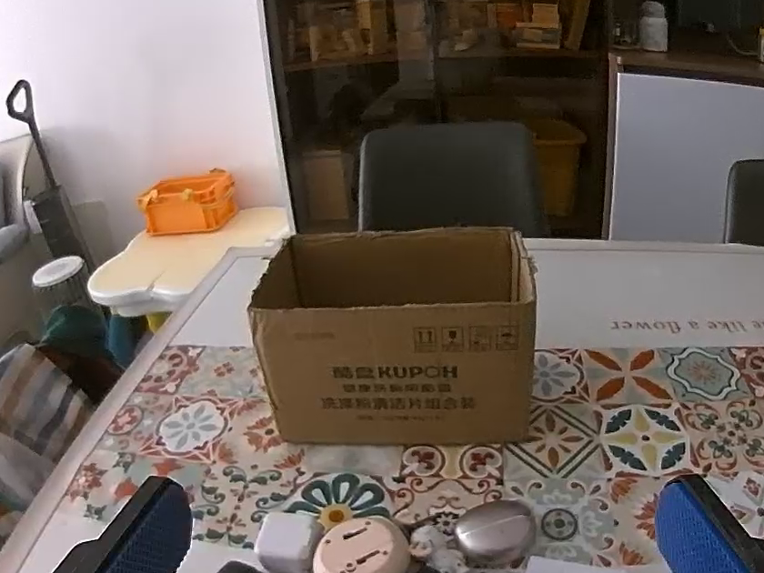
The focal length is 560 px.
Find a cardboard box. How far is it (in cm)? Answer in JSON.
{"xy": [381, 336], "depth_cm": 43.7}
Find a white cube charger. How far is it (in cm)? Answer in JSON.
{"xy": [286, 542], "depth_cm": 38.8}
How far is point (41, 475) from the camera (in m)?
0.519
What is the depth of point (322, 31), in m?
1.289
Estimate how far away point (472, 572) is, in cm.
38.9
